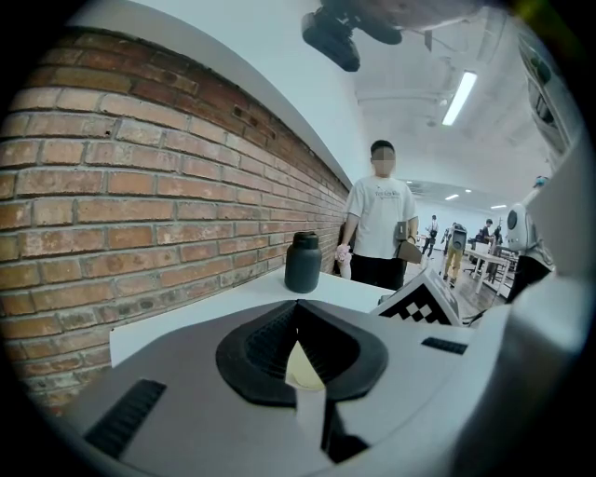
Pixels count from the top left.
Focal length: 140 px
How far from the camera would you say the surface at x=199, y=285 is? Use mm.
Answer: approximately 362 millimeters
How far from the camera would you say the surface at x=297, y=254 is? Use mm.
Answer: approximately 481 millimeters
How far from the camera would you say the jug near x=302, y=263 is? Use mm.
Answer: approximately 479 millimeters
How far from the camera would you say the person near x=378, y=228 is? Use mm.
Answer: approximately 903 millimeters
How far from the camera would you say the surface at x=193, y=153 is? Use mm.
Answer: approximately 286 millimeters
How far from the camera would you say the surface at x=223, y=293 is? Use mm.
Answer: approximately 424 millimeters
